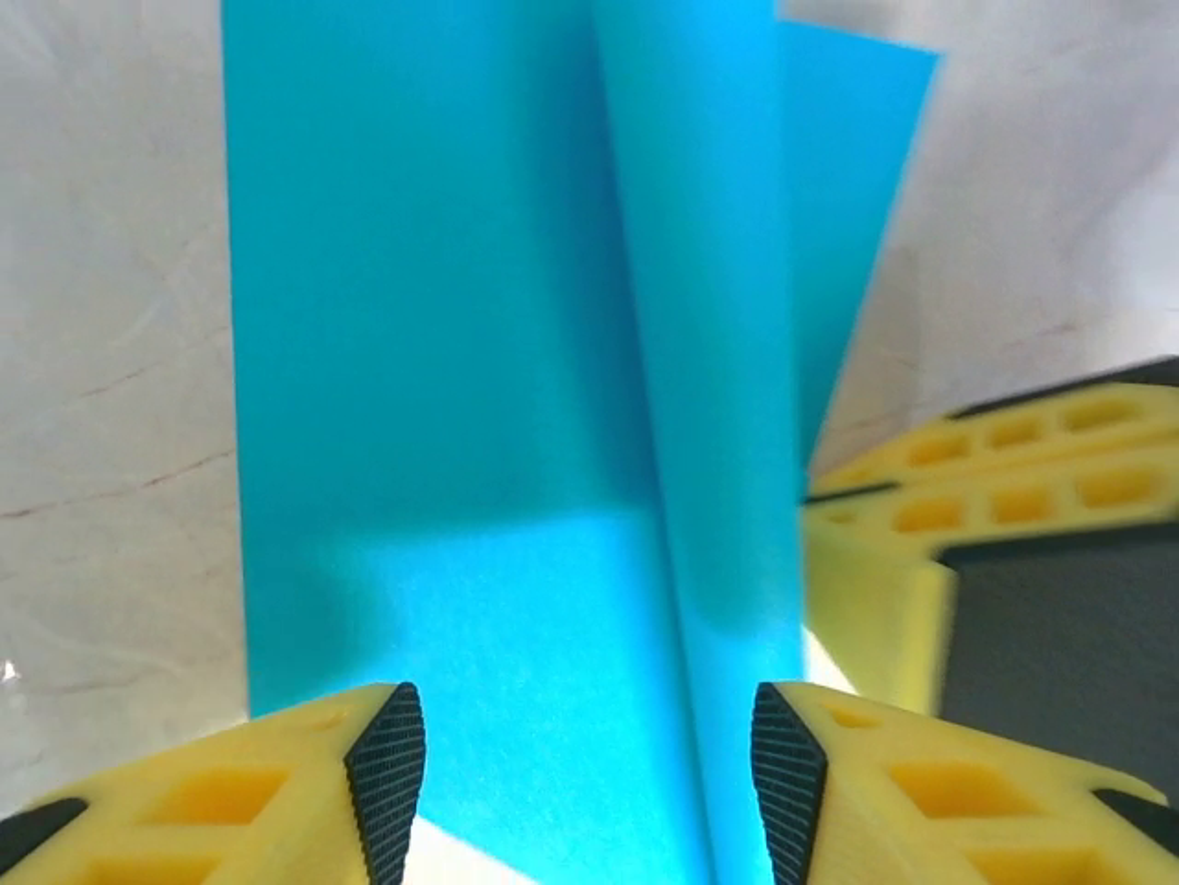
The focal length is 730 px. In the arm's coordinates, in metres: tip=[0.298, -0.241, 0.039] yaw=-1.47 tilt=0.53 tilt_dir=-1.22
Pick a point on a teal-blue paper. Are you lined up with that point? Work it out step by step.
Teal-blue paper: at (452, 515)
Where the gripper would land: (510, 632)
Error right in the image: about -0.009 m
Error up in the image: about 0.021 m
Image right, in the arm's axes = (cos(yaw), sin(yaw)) = (cos(-1.47), sin(-1.47)) = (0.101, -0.995)
Image up, in the arm's axes = (-sin(yaw), cos(yaw)) = (0.995, 0.101)
Move = error right * image right + error up * image up = -0.009 * (0.101, -0.995) + 0.021 * (0.995, 0.101) = (0.020, 0.011) m
Goal = tip + move = (0.298, -0.241) + (0.020, 0.011) = (0.318, -0.230) m
Length of the move = sqrt(0.020^2 + 0.011^2) = 0.023 m
Lined up (within 0.02 m)? 0.023 >= 0.02, so no
